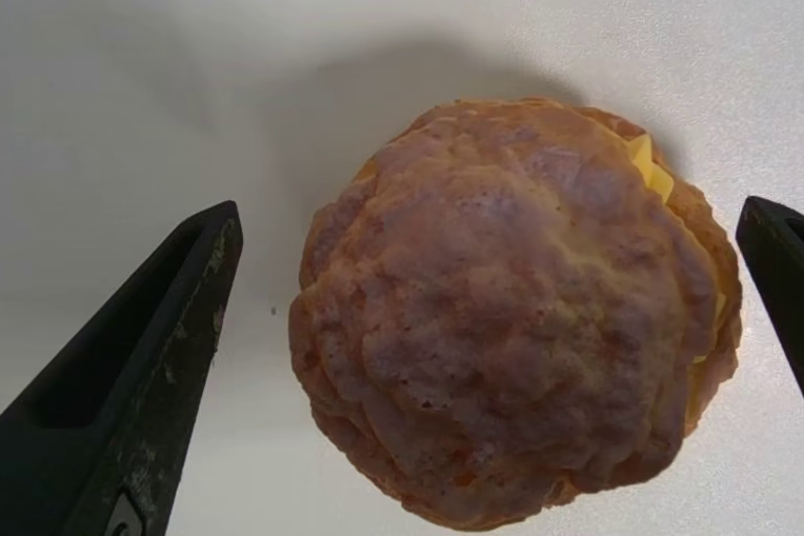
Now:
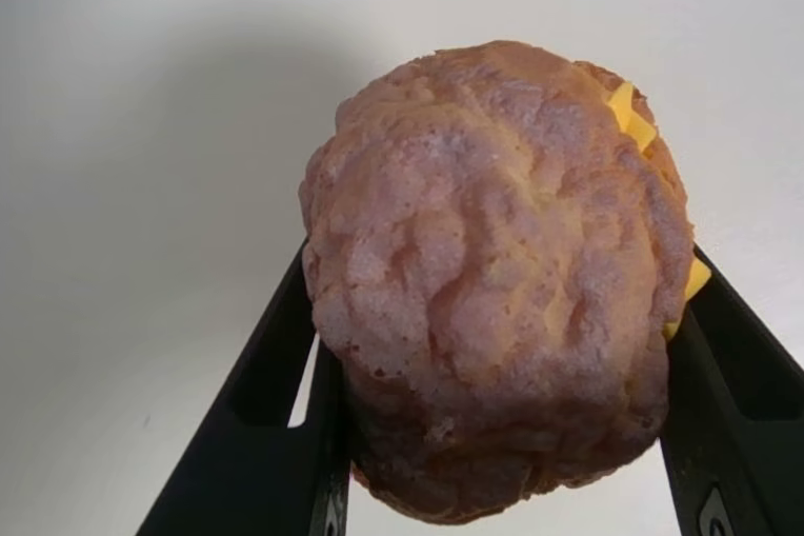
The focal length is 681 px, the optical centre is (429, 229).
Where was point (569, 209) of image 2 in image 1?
moved
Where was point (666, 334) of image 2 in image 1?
on the gripper
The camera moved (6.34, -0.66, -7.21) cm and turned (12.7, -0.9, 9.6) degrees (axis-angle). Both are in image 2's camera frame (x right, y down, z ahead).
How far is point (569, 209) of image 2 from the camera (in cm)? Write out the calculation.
Same point in image 1: it moved, so can't triangulate
Depth: about 8.4 cm
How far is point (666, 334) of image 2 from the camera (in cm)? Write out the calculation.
Same point in image 1: it moves with the camera, so can't triangulate
Depth: about 8.8 cm
